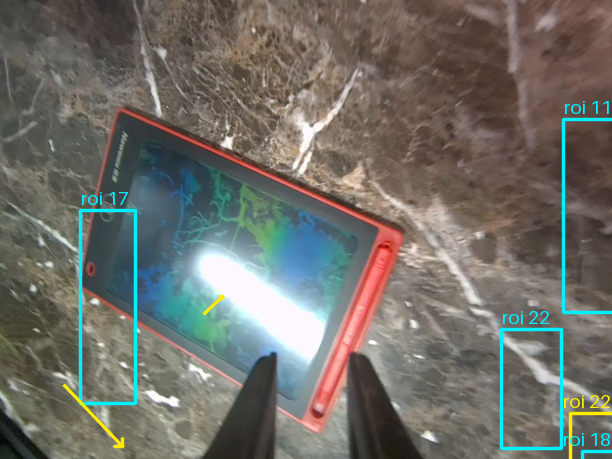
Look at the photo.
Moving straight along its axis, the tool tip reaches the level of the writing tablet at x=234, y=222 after 5 inches.
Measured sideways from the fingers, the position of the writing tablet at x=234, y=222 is 2 inches to the left.
